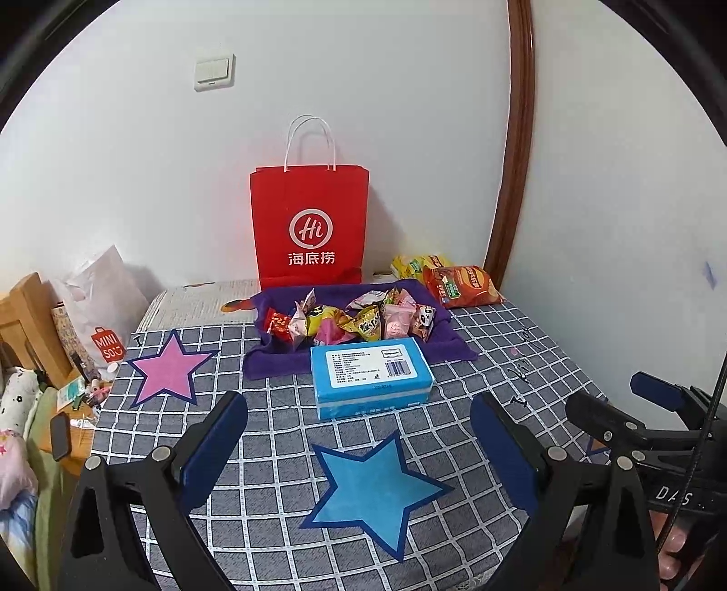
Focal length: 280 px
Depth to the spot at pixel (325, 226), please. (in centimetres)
around 52.3 cm
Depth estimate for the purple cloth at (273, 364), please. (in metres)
around 0.397 m
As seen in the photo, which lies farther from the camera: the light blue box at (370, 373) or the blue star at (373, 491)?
the light blue box
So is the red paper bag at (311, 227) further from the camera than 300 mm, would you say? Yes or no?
yes
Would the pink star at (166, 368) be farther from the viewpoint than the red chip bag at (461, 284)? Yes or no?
no
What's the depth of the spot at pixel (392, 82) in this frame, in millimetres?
around 473 mm
